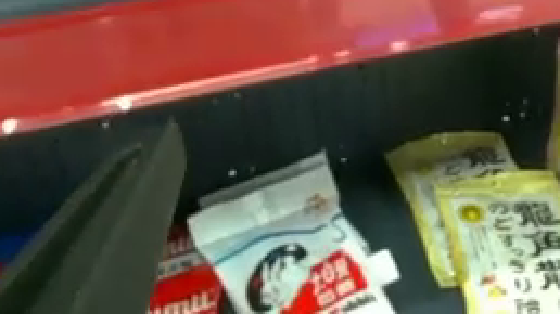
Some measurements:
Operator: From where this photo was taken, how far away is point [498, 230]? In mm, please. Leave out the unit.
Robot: 665
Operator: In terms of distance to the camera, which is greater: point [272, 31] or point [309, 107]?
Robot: point [309, 107]
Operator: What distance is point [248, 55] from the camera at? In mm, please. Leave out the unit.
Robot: 297
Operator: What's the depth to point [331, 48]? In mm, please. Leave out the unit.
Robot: 300
